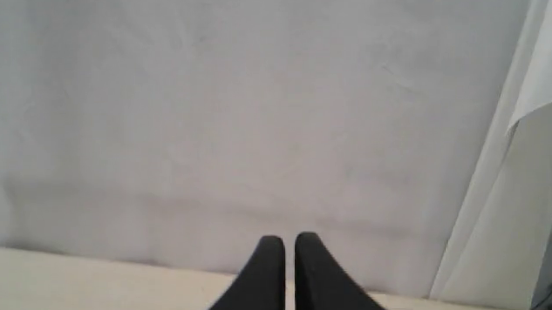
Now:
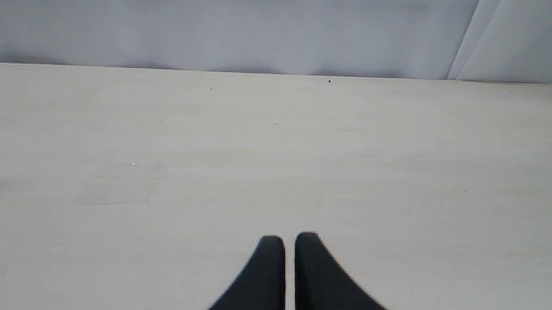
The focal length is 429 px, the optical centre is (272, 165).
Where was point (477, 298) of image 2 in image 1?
out of view
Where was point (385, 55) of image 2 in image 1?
[368, 270]
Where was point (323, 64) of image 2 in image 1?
hidden
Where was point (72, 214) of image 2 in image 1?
out of view
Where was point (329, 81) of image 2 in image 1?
hidden
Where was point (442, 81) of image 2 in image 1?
[424, 300]
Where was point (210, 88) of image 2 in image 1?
[202, 289]
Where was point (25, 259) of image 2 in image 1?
out of view
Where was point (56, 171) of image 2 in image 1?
out of view
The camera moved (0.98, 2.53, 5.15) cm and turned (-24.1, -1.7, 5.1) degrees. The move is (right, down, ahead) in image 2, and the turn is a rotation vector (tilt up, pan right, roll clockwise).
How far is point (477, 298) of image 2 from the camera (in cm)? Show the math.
Match in image 1: out of view, so can't triangulate
Estimated depth ≈ 35.3 cm
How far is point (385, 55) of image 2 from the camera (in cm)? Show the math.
Match in image 1: (368, 270)
Lens distortion: small
With the camera's turn undone = (368, 270) rotated by (24.1, 1.7, -5.1) degrees = (382, 77)
Parallax in y = 77 - 55 = 22 px
Pixels from centre = 77 - 165 = -88 px
Depth = (focal length * move down - pixels from centre * move ahead) / parallax = (429 * 2.53 - (-88) * 5.15) / 22 = (1085.37 - (-453.2)) / 22 = 1538.57 / 22 = 69.9 cm
